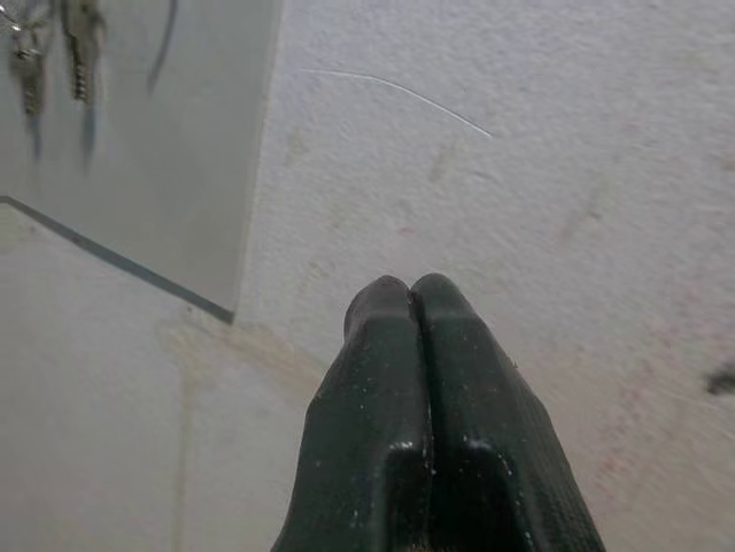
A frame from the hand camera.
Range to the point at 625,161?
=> Approx. 16.4 centimeters.
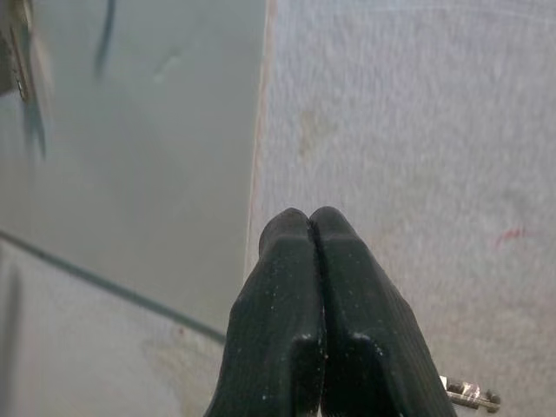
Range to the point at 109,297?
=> Approx. 19.3 centimeters.
